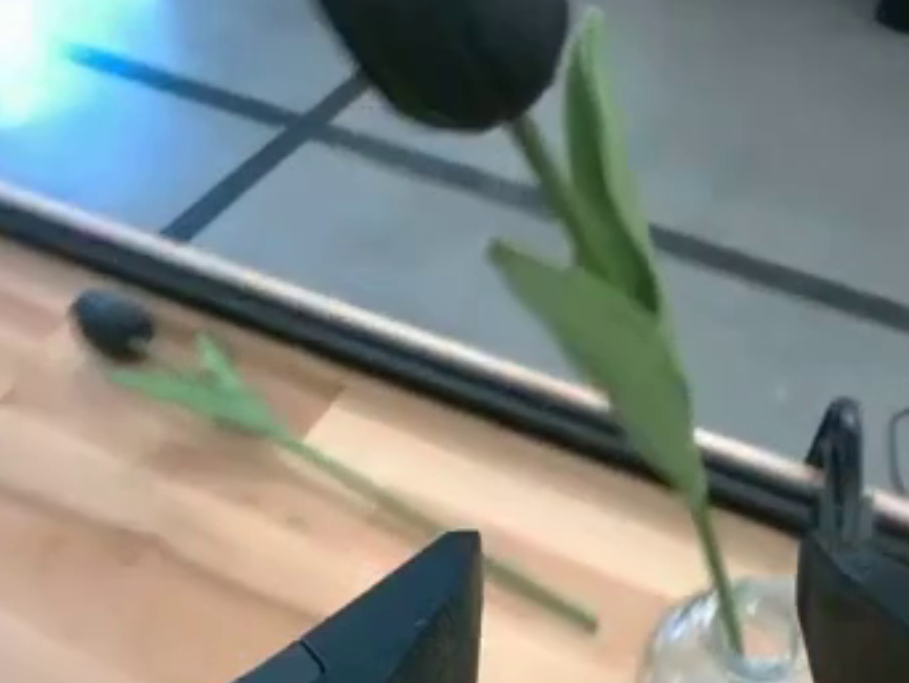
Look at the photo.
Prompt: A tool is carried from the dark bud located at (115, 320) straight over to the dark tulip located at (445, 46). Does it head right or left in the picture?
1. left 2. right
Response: 2

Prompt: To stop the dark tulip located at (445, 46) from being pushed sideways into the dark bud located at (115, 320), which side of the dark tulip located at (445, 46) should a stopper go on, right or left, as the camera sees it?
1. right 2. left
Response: 2

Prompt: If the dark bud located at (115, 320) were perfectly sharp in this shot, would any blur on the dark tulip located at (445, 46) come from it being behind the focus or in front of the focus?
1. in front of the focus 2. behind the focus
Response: 1

